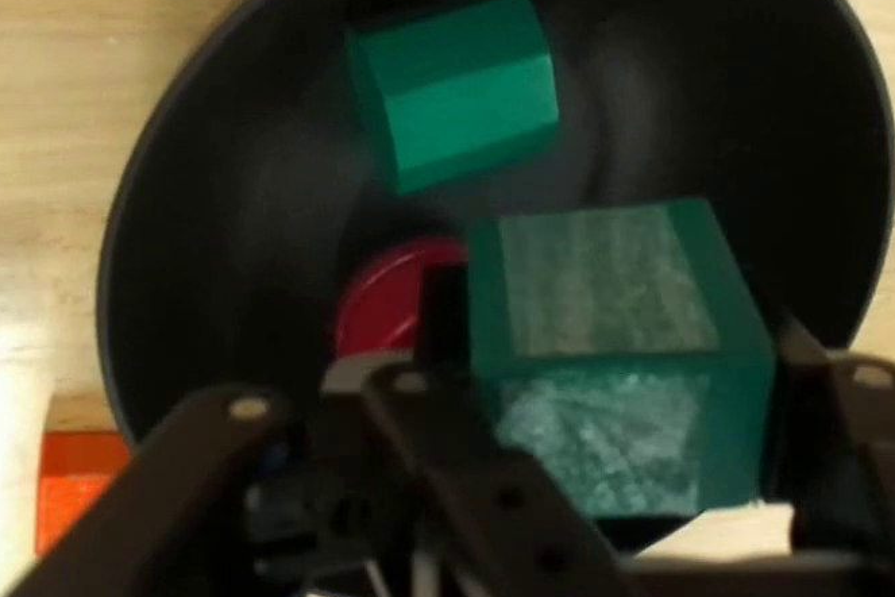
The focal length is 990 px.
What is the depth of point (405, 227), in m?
0.257
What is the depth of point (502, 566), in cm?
8.5
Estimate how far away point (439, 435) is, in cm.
10.9
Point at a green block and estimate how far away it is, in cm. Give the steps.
Pixel: (452, 68)
Endpoints: (437, 13), (474, 173)
Size in pixels = sqrt((474 - 437)^2 + (173 - 13)^2) = 164 px
Real size: about 3.4 cm
Depth = focal length * real size / size in pixels = 990 * 3.4 / 164 = 20.5 cm
